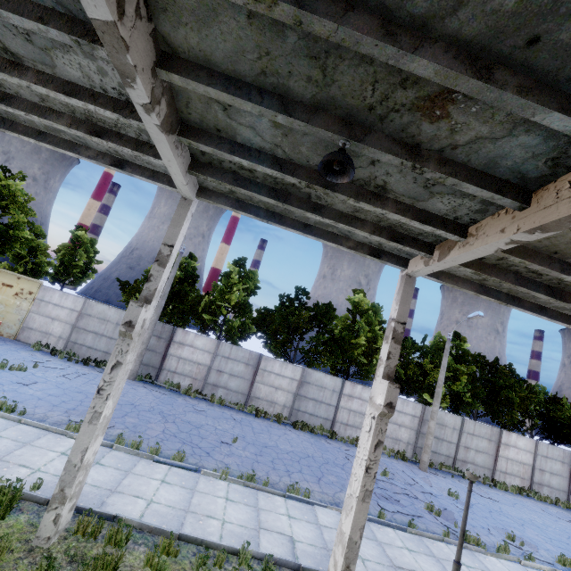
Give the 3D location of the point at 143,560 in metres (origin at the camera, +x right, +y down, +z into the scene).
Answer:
(-2.89, 5.58, 5.79)

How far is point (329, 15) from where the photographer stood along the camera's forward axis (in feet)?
9.14

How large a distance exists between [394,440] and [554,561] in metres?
8.94

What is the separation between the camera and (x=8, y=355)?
1497cm

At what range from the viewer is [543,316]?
302 inches

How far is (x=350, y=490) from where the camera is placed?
663 centimetres

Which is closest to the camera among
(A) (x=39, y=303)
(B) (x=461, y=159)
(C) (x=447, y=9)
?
(C) (x=447, y=9)

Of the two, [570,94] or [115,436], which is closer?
[570,94]

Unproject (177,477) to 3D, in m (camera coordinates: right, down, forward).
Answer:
(-3.39, 6.06, 8.99)

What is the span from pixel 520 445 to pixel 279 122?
2769cm

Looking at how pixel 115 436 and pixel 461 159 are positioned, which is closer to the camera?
pixel 461 159

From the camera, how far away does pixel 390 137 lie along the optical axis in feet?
13.6

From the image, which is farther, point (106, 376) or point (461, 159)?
point (106, 376)

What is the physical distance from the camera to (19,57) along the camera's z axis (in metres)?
4.84

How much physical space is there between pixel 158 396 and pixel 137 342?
37.3 feet

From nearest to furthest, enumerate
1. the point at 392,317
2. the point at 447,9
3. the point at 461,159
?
the point at 447,9, the point at 461,159, the point at 392,317

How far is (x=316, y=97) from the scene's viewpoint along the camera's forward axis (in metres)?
3.91

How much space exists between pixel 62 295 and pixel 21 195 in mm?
12224

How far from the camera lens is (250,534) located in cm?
750

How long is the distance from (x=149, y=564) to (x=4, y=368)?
12498mm

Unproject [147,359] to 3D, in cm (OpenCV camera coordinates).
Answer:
(-899, 486, 1862)

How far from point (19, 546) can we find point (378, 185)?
9.39 metres

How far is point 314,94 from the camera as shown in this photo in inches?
152
